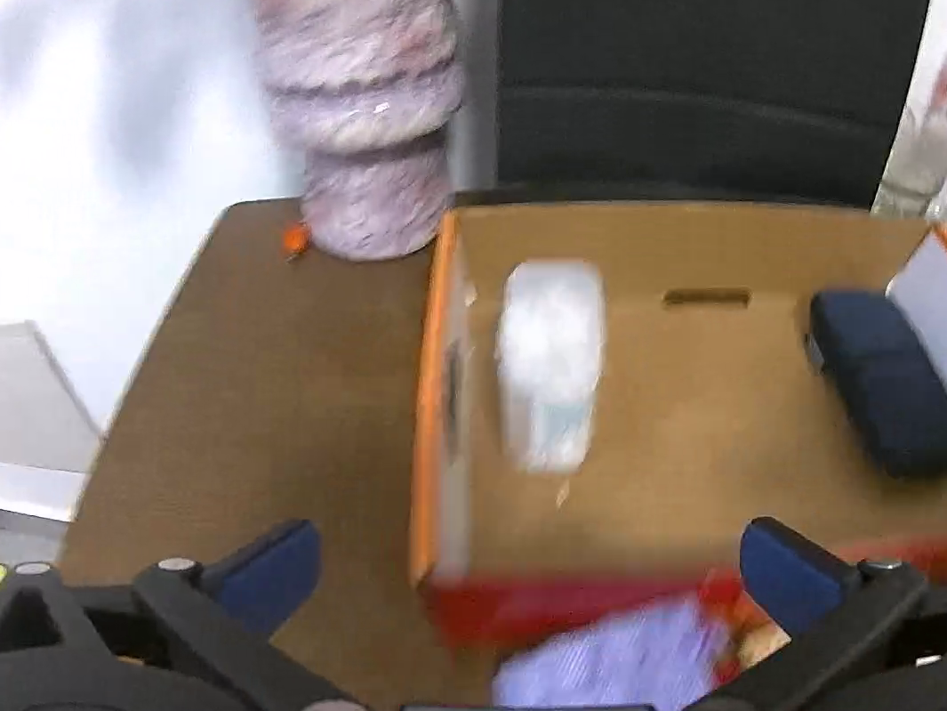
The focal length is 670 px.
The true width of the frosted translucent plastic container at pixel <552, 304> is 1.8 in.
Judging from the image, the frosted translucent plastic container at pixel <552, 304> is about 4.1 in long.
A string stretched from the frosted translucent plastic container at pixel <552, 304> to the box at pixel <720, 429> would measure 4.9 in.
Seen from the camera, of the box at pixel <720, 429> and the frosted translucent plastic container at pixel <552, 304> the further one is the box.
